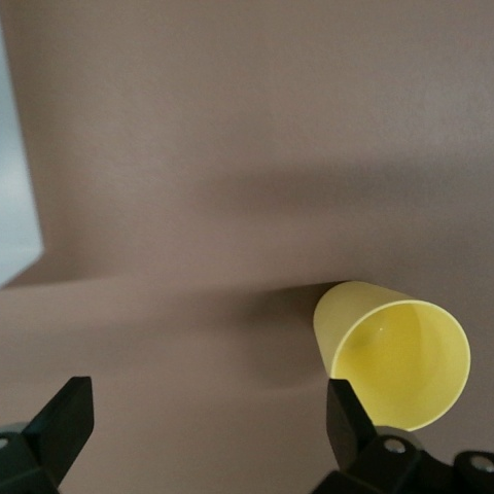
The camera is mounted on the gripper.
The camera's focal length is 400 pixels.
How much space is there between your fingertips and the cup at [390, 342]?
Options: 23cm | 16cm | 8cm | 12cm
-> 16cm
